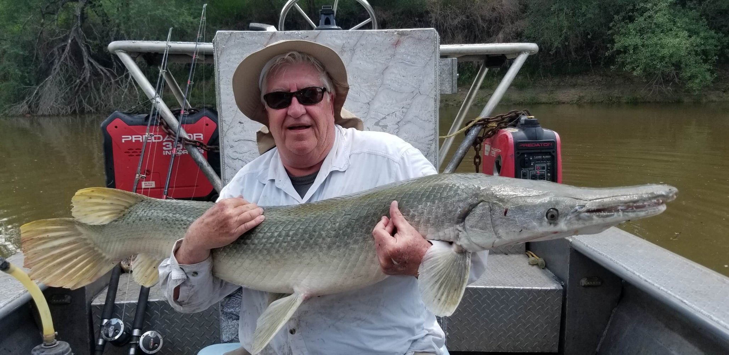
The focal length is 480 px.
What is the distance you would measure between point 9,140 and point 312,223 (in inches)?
733

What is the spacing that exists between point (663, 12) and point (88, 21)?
98.1ft

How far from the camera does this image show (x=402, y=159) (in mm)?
2318

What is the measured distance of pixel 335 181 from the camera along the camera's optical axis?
7.65 feet

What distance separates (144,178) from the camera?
3965 millimetres

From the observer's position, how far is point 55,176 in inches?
425

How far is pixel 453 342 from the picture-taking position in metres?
3.36

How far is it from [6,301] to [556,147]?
11.9 ft

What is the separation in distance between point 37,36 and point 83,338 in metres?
27.1

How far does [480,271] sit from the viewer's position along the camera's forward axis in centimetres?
204

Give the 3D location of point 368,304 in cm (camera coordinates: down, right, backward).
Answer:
(55, 2, -212)

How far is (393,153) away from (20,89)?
28.7 m

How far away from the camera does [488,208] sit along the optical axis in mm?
1856

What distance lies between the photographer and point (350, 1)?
3014cm

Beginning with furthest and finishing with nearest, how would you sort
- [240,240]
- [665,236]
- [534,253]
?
[665,236] > [534,253] > [240,240]

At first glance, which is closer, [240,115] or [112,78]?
[240,115]

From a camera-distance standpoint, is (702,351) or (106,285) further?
(106,285)

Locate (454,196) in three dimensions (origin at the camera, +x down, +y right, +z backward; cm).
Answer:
(7, 36, -193)

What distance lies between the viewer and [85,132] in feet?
57.5

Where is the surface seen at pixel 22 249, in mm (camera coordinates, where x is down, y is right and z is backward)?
(343, -1627, -2309)

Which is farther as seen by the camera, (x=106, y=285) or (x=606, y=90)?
(x=606, y=90)

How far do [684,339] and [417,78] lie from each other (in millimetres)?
2297

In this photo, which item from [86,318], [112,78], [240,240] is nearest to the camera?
[240,240]
